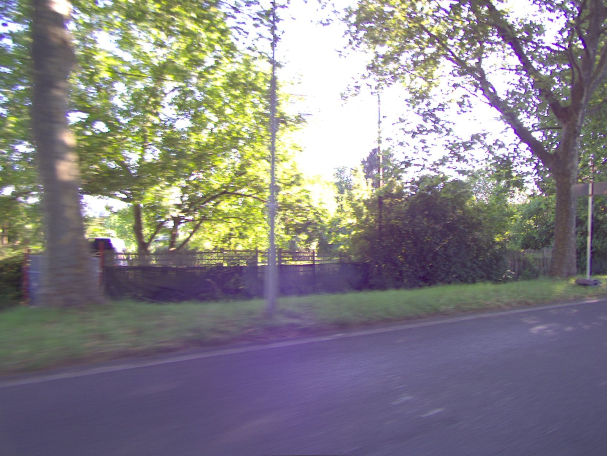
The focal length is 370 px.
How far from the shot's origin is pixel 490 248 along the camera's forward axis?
19.5m

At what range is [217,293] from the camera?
43.1 ft

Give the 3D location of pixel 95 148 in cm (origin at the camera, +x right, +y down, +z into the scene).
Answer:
(-586, -216, 1066)

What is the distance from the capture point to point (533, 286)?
948 cm

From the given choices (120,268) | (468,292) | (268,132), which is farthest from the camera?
(120,268)

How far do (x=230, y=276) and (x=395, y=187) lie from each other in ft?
27.2

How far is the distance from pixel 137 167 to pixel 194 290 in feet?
14.8

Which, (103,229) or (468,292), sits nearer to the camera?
(468,292)

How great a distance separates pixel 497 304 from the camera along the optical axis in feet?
24.4

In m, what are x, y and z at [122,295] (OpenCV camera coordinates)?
(-6.04, 2.17, 12.57)

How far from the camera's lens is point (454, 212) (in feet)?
55.0

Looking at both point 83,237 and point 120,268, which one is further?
point 120,268

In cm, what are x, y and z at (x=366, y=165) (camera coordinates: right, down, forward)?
(1126, -1075, 6645)

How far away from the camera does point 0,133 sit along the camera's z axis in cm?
1180

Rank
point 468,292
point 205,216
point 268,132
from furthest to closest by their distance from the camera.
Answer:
1. point 205,216
2. point 468,292
3. point 268,132

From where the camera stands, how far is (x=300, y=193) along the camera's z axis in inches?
538

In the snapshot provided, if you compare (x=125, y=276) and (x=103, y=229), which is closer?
(x=103, y=229)

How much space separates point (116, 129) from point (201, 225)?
27.6 ft

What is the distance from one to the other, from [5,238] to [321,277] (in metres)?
14.4

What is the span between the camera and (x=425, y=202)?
51.7 ft

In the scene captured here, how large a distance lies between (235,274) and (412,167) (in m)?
7.42

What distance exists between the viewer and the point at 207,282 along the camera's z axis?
13813mm

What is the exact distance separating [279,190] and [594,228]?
78.3 ft
